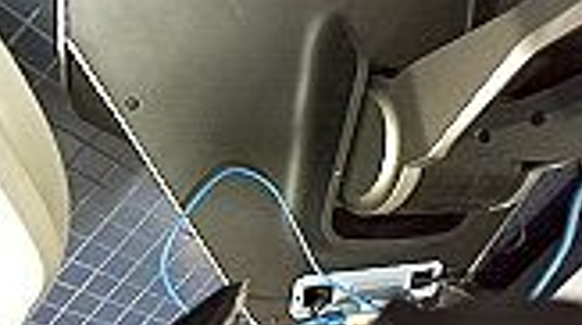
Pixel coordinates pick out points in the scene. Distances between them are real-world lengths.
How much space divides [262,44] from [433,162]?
0.171 m

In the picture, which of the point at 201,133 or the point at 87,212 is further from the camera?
the point at 87,212

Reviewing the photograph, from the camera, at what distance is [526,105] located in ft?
0.633

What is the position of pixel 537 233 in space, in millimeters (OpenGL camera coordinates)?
(886, -258, -1134)

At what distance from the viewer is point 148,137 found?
256mm

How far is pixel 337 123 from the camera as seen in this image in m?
0.283

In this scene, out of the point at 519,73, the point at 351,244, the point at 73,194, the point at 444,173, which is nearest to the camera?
the point at 519,73

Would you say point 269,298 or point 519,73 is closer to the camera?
point 519,73

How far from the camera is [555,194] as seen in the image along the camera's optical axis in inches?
43.28

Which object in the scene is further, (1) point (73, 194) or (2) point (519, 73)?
(1) point (73, 194)

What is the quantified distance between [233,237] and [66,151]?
1.259ft

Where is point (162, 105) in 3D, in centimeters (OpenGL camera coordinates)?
(-10.3, 4.6, -25.5)

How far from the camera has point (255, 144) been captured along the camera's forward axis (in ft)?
0.956

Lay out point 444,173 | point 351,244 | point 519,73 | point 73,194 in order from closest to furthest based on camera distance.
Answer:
point 519,73 → point 444,173 → point 351,244 → point 73,194

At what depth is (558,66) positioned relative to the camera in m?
0.192

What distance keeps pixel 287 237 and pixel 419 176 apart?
14.7 centimetres

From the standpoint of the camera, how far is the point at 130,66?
241 millimetres

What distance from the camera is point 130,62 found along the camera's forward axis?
240 millimetres

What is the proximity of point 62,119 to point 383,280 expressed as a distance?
1.747 feet

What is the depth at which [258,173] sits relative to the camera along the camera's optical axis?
0.300 m

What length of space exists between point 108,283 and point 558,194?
1.394 m

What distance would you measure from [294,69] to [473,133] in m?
0.156

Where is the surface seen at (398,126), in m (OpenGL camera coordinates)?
(0.083, 0.028, -0.249)
